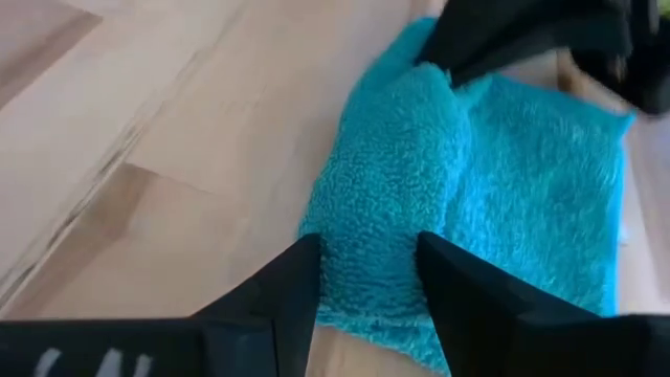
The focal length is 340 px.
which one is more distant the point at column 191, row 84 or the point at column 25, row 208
the point at column 191, row 84
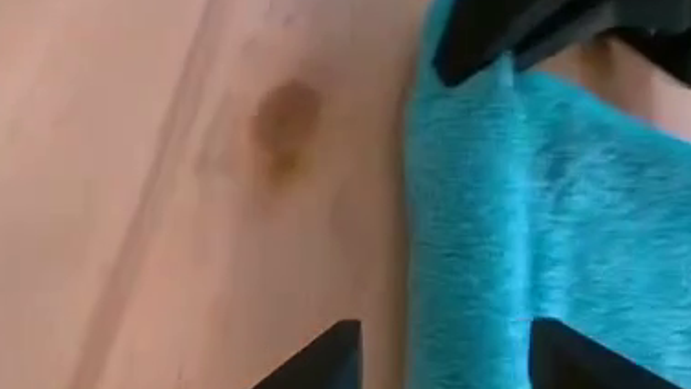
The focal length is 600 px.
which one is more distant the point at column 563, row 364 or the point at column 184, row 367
the point at column 184, row 367
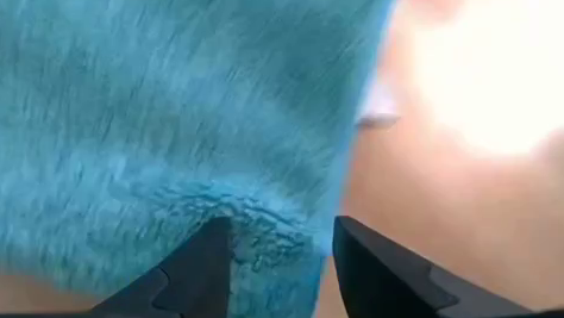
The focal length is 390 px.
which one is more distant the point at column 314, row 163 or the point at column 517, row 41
the point at column 517, row 41
